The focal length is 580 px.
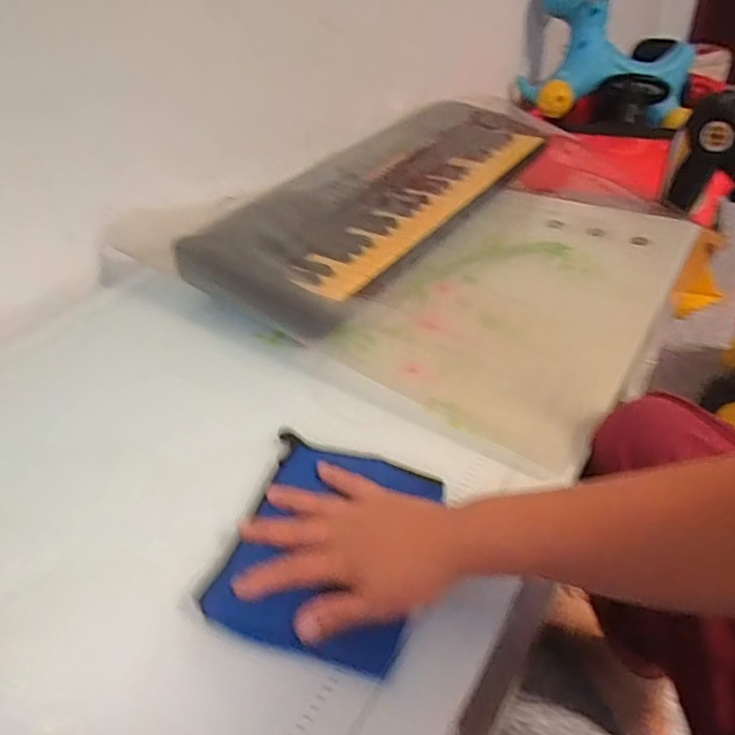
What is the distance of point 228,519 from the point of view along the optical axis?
0.52 meters

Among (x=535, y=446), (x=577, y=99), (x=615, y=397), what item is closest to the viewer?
(x=535, y=446)

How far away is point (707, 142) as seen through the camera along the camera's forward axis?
3.308 feet

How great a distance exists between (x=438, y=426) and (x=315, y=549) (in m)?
0.19

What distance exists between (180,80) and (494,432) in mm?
834

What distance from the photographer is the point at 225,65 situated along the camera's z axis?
1015mm

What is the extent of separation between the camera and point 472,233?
857 millimetres

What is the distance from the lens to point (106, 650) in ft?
1.42

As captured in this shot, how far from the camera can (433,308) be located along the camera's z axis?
2.367ft

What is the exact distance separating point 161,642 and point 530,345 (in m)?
0.49

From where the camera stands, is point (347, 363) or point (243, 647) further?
point (347, 363)

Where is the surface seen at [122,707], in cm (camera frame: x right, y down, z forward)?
(-16.6, 23.1, 39.6)

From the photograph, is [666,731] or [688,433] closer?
[688,433]

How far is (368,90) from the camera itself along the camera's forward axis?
4.001ft

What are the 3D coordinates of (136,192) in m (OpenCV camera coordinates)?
(-0.339, -0.257, 0.858)

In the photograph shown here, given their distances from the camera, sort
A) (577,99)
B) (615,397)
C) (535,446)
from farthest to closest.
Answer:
(577,99)
(615,397)
(535,446)

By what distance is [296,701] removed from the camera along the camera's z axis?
1.293ft

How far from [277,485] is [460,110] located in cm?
86.6

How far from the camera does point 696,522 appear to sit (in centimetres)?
34.9

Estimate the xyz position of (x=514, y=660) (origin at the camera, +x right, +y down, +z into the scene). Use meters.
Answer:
(0.218, 0.436, 0.869)

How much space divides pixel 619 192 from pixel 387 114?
53.2 cm

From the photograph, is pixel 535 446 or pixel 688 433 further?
pixel 535 446

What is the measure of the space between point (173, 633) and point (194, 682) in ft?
0.14
